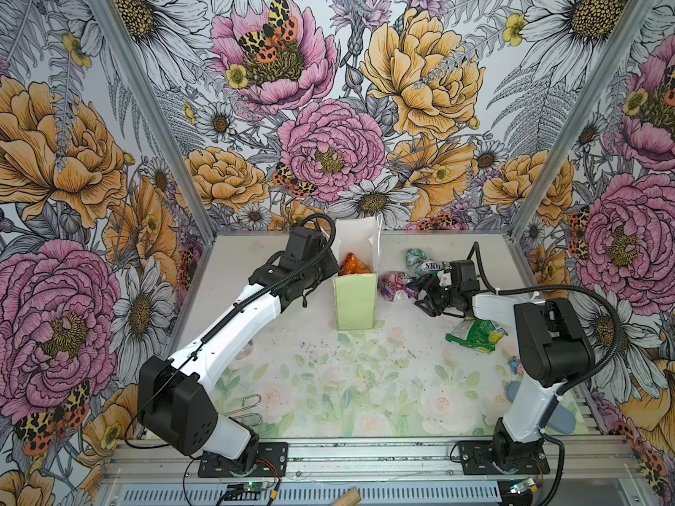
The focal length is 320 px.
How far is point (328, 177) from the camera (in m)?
1.08
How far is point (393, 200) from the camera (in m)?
1.16
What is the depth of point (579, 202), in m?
0.94
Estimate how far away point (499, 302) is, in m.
0.65
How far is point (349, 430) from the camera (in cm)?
79.9
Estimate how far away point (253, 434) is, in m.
0.66
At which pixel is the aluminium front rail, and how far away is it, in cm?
(411, 461), 76.9 cm
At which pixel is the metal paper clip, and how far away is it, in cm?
(235, 413), 82.6 cm
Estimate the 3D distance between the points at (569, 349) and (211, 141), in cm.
104.7
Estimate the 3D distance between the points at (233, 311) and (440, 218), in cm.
94.5
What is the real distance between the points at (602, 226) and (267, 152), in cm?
98.2
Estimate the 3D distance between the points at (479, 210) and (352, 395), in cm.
81.1
